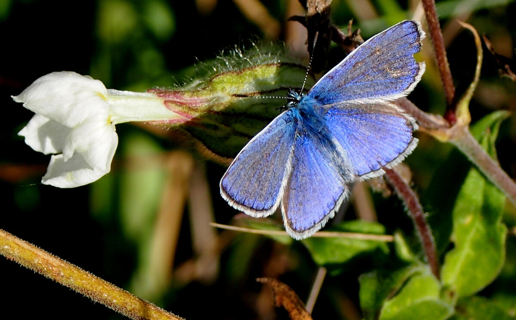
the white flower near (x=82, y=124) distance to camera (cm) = 9
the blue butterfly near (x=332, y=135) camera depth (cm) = 9
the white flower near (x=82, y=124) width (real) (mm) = 16
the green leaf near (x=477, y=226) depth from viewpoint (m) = 0.11
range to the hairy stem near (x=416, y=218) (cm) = 11
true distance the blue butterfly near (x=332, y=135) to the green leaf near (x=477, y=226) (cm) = 3
